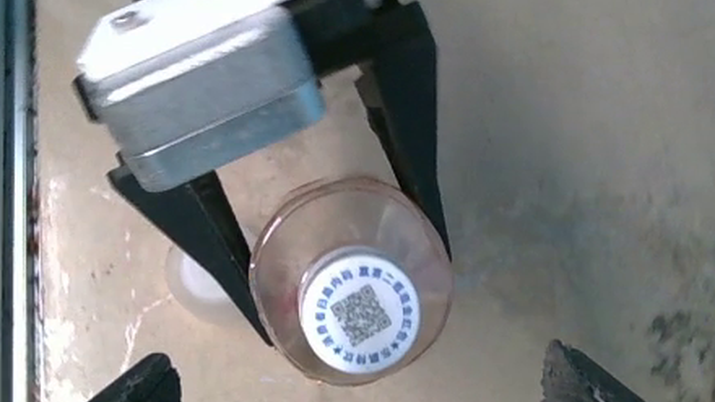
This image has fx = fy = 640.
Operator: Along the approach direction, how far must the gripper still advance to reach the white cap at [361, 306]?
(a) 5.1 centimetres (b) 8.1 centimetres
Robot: a
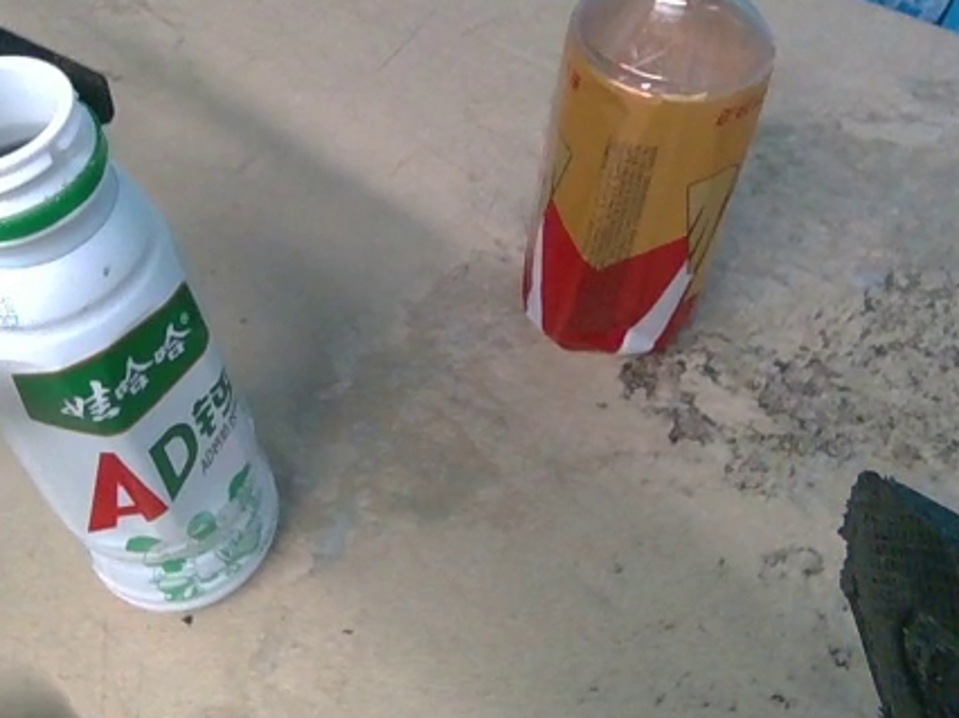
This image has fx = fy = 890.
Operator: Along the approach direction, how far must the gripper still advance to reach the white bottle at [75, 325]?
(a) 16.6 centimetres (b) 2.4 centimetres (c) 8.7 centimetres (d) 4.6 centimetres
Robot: c
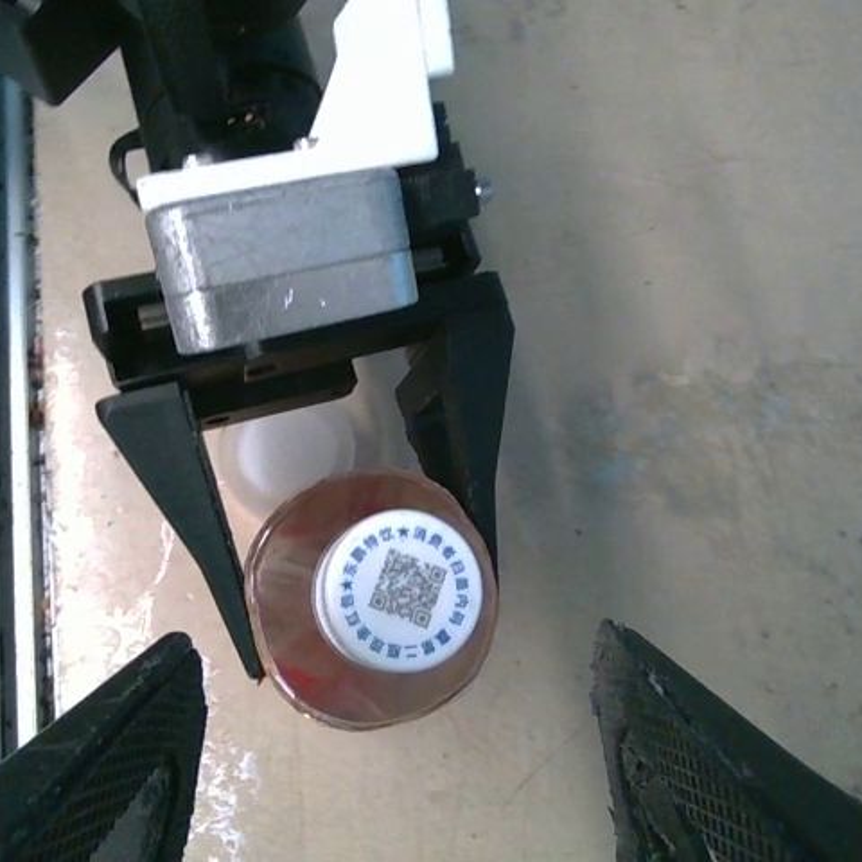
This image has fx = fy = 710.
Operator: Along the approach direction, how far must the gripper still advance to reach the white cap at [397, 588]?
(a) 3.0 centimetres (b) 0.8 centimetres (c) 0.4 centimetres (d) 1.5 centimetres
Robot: a
